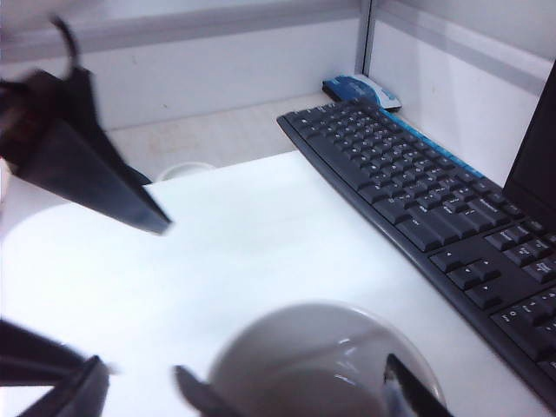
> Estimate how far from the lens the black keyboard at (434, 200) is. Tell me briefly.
Somewhere near 37.6 cm.
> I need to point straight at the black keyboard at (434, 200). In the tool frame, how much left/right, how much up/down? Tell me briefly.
Go 14.7 cm to the right and 10.9 cm down.
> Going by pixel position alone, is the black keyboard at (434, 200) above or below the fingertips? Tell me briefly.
In the picture, the black keyboard at (434, 200) is above the fingertips.
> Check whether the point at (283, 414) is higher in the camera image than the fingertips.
No.
